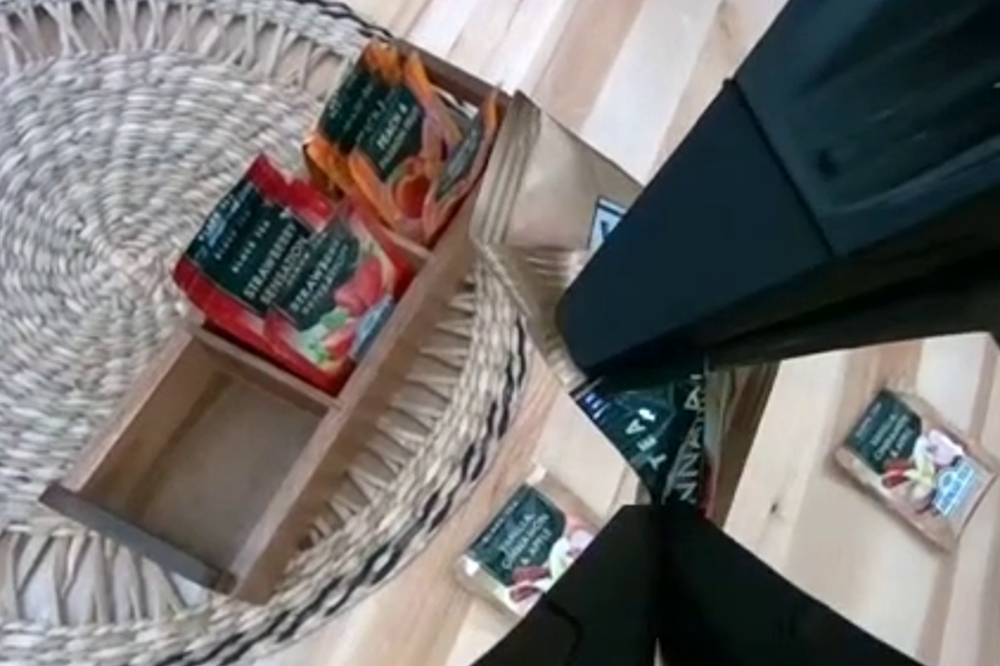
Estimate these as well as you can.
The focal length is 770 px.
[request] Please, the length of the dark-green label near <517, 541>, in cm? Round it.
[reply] 4
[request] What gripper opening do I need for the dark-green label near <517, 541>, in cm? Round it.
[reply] 3
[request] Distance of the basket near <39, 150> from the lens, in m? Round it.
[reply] 0.37
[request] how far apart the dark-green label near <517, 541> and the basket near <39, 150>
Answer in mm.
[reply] 299
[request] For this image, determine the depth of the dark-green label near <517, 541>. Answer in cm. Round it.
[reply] 35
